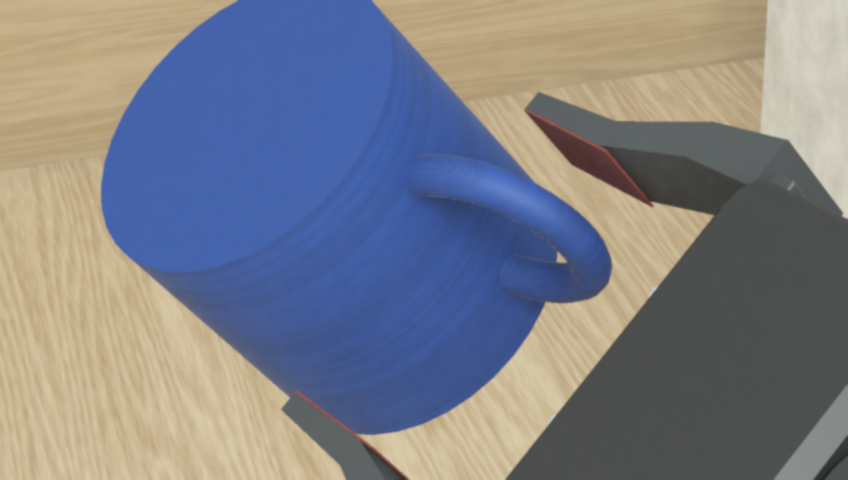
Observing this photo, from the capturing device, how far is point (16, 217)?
10.344ft

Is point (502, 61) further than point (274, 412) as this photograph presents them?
Yes

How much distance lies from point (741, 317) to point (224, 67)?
0.172 m

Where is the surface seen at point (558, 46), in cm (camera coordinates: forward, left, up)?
(353.1, -19.7, 28.4)

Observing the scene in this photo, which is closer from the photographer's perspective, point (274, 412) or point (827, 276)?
point (827, 276)

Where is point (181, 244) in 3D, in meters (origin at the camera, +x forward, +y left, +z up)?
(0.563, 0.057, -0.001)

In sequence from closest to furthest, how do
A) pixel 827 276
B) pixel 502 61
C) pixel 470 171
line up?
pixel 827 276
pixel 470 171
pixel 502 61

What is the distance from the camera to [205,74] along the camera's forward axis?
59.4cm

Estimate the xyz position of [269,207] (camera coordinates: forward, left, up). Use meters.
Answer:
(0.553, 0.036, 0.007)

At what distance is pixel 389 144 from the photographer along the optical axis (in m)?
0.553

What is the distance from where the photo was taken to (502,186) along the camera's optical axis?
0.545 m

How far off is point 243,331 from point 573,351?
2237 mm

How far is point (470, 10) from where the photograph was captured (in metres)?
3.455

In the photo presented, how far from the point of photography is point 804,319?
1.529 ft

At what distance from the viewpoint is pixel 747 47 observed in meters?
3.650

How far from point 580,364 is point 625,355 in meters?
2.294

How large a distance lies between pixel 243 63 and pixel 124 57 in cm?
273.5

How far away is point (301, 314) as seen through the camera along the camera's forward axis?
0.566 meters

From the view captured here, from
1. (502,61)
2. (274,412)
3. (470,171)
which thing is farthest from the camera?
(502,61)

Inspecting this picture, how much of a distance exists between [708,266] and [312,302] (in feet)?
0.373

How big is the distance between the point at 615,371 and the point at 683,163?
0.221 ft

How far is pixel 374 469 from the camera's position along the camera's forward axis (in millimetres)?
529
